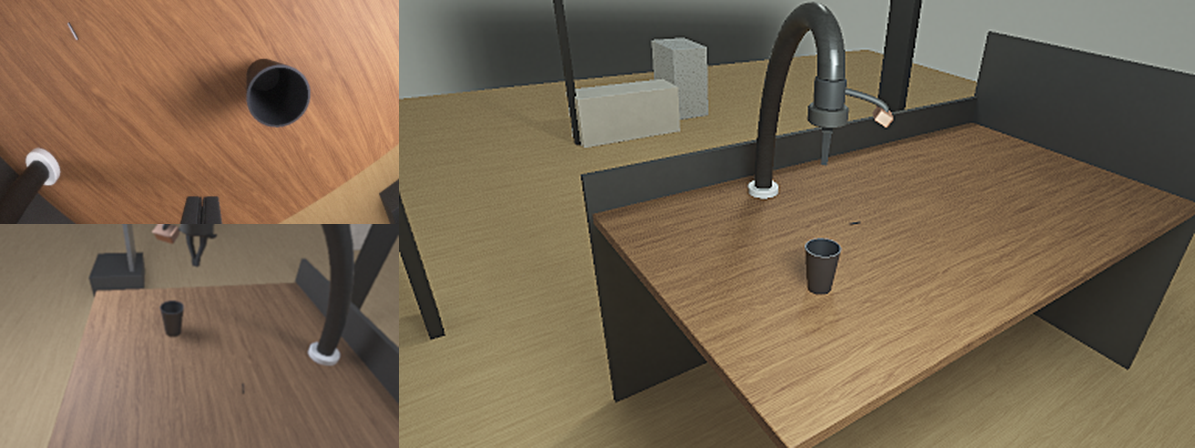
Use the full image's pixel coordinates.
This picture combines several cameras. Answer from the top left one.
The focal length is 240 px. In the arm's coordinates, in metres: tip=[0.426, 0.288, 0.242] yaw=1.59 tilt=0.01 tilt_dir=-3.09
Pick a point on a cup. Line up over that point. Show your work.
Cup: at (276, 93)
Where the gripper would land: (212, 81)
Error right in the image ≈ 0.098 m
Error up in the image ≈ -0.011 m
Image right, in the arm's axes = (cos(yaw), sin(yaw)) = (cos(1.59), sin(1.59)) = (-0.019, 1.000)
Image up, in the arm's axes = (-sin(yaw), cos(yaw)) = (-1.000, -0.019)
Move = error right · image right + error up · image up = 0.098 · (-0.019, 1.000) + (-0.011) · (-1.000, -0.019) = (0.009, 0.098) m
New position = tip + move = (0.426, 0.288) + (0.009, 0.098) = (0.435, 0.386) m
Length of the move = √(0.009² + 0.098²) = 0.098 m
Already lined up (within 0.02 m)? 0.098 ≥ 0.02, so no
